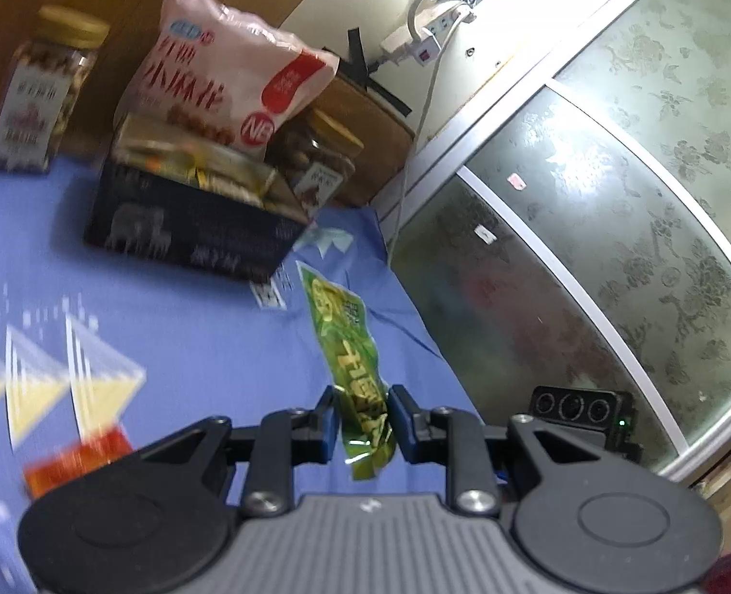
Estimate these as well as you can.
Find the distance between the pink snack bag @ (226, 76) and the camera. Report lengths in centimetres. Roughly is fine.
31cm
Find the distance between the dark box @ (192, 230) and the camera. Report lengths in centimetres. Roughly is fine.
28cm
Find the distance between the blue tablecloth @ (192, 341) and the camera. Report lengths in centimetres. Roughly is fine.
25cm
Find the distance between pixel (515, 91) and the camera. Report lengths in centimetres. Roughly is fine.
59cm
